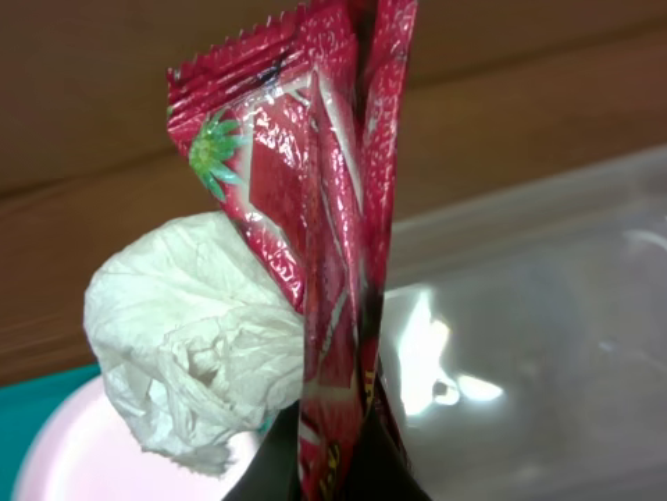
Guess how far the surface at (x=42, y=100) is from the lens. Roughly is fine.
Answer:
34cm
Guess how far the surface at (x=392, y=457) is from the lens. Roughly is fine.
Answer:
6cm
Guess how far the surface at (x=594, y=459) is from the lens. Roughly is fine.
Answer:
29cm
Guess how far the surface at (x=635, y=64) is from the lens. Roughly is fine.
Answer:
40cm
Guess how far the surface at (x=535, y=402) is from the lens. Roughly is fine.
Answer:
31cm
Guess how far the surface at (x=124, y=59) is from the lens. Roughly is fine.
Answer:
32cm
